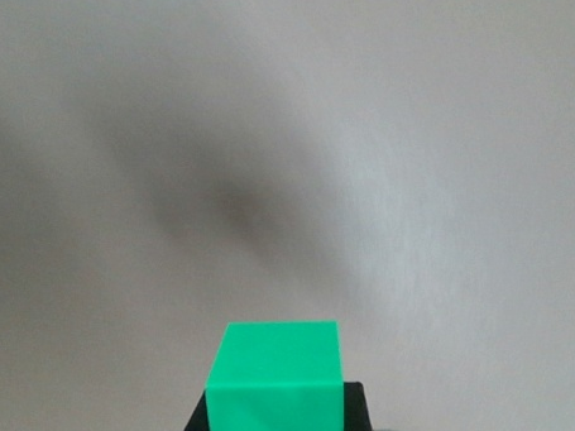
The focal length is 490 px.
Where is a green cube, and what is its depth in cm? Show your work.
Pixel: (276, 386)
Endpoints: (208, 409), (343, 406)
Apparent size = √((343 - 208)² + (409 - 406)²) = 135 px
Physical size ≈ 3.4 cm
Distance = focal length · physical size / apparent size = 490 · 3.4 / 135 = 12.3 cm
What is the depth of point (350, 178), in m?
0.302
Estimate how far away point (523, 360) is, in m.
0.315
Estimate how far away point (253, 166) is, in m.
0.301
